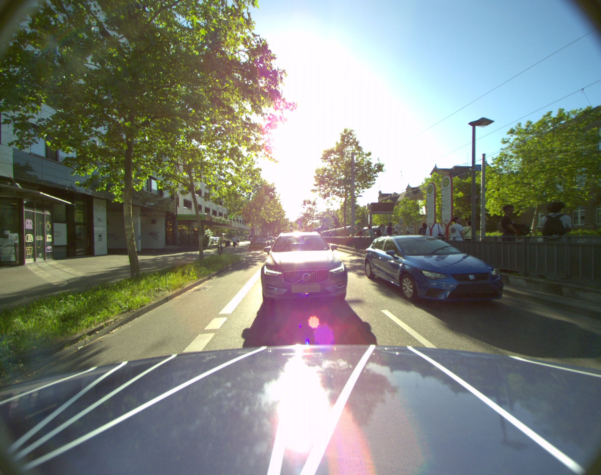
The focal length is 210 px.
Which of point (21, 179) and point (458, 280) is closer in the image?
point (458, 280)

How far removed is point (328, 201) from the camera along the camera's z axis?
2630 centimetres

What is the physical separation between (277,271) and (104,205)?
19.1m

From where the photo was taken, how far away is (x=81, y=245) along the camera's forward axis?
15831mm

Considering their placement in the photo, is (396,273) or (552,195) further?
(552,195)

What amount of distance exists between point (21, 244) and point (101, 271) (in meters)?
3.67

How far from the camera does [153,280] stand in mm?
6659

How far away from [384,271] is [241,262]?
10.1m

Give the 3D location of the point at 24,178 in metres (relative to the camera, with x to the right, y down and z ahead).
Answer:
(-13.72, -3.05, 10.46)

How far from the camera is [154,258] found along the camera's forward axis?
1526 cm

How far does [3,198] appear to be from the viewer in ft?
29.3

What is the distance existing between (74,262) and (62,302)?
36.1 ft

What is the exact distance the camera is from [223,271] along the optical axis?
9956 mm

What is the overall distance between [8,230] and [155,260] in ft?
22.4

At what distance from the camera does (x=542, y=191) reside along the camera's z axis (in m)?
22.8

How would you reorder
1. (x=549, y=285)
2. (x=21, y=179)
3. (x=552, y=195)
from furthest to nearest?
(x=552, y=195) → (x=21, y=179) → (x=549, y=285)

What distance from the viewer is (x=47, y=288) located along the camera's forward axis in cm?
676

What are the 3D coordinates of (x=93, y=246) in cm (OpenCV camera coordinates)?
(-1495, 48, 1513)

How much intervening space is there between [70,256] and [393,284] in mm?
19499

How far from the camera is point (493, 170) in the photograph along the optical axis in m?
25.5

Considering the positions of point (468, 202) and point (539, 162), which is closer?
point (539, 162)

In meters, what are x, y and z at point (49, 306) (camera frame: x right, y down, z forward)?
(-5.20, 1.37, 4.35)

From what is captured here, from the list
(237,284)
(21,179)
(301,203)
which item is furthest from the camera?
(301,203)
